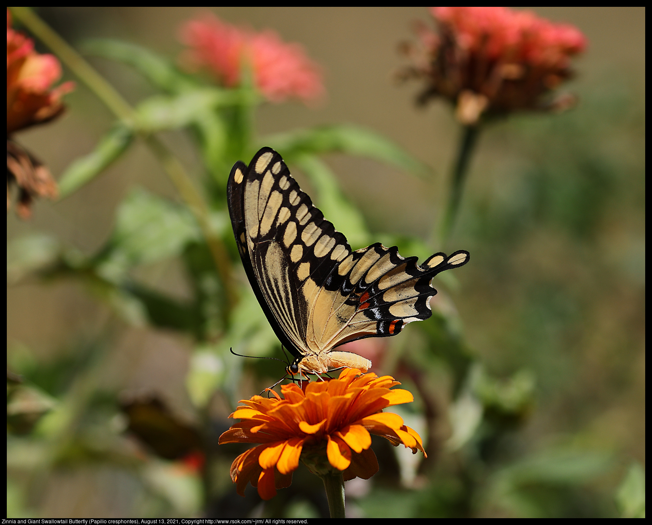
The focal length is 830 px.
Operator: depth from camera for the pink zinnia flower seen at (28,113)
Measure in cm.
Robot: 27.8 cm, roughly.
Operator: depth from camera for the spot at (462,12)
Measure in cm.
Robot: 32.0 cm, roughly.
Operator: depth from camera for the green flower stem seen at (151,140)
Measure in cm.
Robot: 31.0 cm, roughly.
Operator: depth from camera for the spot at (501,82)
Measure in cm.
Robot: 31.8 cm, roughly.
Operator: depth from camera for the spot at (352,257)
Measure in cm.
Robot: 27.9 cm, roughly.
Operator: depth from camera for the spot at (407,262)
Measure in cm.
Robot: 28.2 cm, roughly.
